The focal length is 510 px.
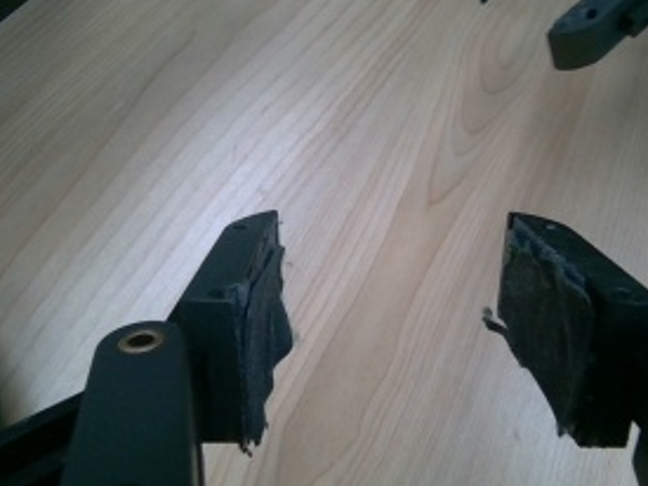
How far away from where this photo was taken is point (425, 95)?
23.9 cm

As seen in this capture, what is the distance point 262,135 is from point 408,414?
0.402 feet

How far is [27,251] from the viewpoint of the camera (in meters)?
0.175

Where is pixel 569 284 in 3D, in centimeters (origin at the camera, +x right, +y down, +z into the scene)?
(3.9, 0.7, 8.0)

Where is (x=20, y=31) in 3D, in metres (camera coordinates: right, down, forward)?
(-0.124, -0.086, 0.213)

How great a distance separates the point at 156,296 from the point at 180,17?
131 millimetres

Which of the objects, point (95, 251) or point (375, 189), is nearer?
point (95, 251)

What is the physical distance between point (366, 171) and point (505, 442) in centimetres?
11.6

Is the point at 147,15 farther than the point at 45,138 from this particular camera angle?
Yes

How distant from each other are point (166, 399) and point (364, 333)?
0.421 ft

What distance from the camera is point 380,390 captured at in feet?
0.579

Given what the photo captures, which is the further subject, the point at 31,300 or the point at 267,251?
the point at 31,300

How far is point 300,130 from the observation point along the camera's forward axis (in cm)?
21.7

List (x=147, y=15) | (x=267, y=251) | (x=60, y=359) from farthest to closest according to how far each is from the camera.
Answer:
(x=147, y=15) → (x=60, y=359) → (x=267, y=251)

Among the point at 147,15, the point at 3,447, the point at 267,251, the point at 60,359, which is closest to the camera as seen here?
the point at 3,447

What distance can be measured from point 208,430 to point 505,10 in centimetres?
27.7

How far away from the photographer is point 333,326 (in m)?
0.183

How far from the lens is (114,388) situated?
0.063 meters

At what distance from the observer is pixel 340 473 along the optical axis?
16.3 centimetres

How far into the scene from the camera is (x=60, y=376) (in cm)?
16.0

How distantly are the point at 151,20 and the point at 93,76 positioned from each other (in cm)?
4.0

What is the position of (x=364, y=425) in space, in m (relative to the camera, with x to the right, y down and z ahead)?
(0.013, 0.061, 0.170)

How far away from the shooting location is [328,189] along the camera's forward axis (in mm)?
207
